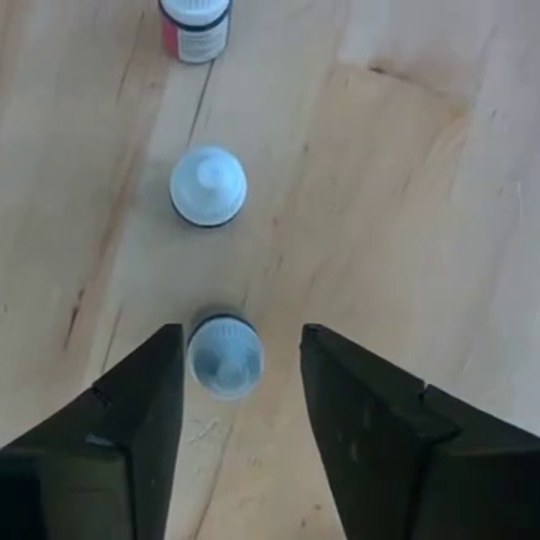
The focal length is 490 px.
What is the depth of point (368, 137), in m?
0.142
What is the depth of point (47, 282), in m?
0.142
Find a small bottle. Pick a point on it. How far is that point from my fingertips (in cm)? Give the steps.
Where the fingertips would meet: pixel (256, 353), depth ≈ 10.9 cm
Small bottle: pixel (200, 50), depth ≈ 13.3 cm
Ahead = object depth − fingertip depth = 13.3 − 10.9 = 2.4 cm
Right of the fingertips ≈ -1.3 cm
Down from the fingertips ≈ -7.8 cm
Straight-line distance = √(ahead² + right² + down²) = √(2.4² + (-1.3)² + (-7.8)²) = 8.3 cm
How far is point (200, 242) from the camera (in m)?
0.142
